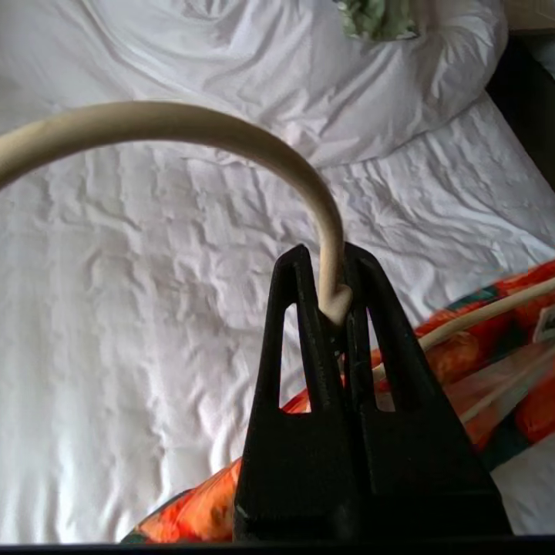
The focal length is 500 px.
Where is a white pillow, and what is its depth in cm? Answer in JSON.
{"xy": [259, 60], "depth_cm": 86.5}
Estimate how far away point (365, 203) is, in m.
0.954
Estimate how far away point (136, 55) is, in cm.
91.6
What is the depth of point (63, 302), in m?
0.791
